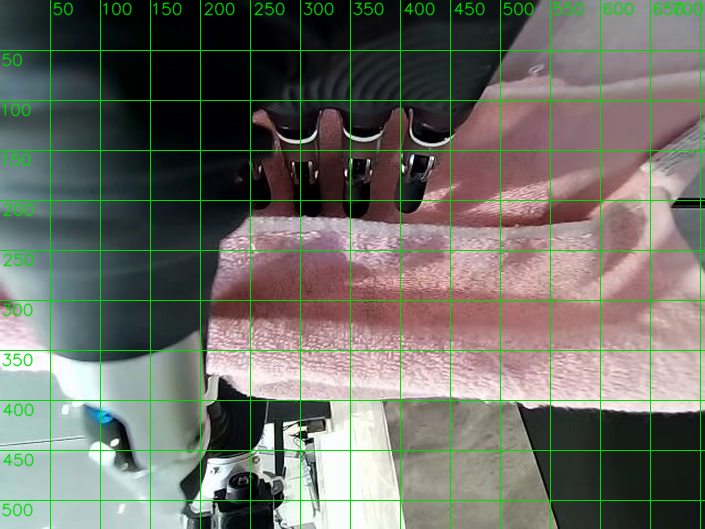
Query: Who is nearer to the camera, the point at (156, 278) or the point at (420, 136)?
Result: point at (156, 278)
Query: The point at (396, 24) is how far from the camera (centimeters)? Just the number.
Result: 6.3
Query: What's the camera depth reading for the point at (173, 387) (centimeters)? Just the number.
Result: 7.9
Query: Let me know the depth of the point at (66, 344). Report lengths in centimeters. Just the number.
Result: 6.6
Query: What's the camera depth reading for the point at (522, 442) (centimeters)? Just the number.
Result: 36.4
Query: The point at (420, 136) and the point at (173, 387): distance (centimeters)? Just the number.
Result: 10.5
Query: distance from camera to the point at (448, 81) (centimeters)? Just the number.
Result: 7.9
